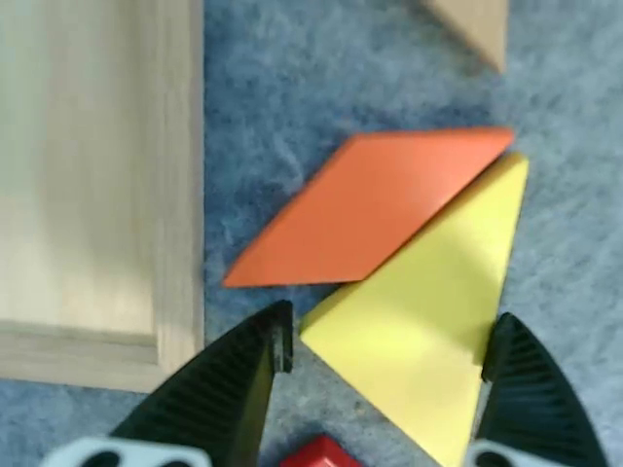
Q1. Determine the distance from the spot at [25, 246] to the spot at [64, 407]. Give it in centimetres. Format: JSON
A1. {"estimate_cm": 5}

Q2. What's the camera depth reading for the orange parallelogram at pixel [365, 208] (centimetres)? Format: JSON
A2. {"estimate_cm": 10}

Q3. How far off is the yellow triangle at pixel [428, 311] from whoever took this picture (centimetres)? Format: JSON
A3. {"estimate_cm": 11}

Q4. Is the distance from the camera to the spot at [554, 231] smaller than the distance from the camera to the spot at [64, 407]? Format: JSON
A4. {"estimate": true}

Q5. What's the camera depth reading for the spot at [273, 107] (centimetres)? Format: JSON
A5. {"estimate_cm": 10}

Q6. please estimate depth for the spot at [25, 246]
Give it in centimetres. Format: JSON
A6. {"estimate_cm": 11}

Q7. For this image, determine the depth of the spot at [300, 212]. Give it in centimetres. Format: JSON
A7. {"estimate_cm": 10}

